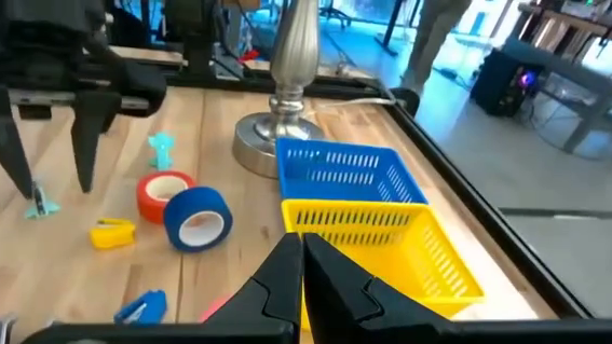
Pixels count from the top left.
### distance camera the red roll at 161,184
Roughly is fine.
The red roll at 161,184 lies at roughly 380 mm from the camera.

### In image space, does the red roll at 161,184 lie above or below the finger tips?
The red roll at 161,184 appears above the finger tips in the image.

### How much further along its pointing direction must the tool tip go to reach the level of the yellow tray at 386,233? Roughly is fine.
The fingertips would draw level with the yellow tray at 386,233 after a forward move of 230 mm.

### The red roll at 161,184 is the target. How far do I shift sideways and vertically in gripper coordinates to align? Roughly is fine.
The sideways and vertical offset from the gripper's axis to the red roll at 161,184 is 135 mm left and 69 mm down.

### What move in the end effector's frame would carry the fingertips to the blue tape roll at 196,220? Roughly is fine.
The fingertips will meet the blue tape roll at 196,220 after a gripper-frame move of 85 mm left, 84 mm down and 204 mm forward.

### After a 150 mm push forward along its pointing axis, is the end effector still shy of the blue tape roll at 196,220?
yes

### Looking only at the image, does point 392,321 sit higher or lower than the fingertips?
In the image, point 392,321 appears lower than the fingertips.

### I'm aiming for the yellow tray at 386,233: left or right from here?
For alignment with the yellow tray at 386,233, the direction of travel is right.

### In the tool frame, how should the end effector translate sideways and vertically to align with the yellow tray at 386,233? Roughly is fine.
In the gripper's own frame, pointing the fingers straight at the yellow tray at 386,233 calls for a shift of 104 mm right and 111 mm down.

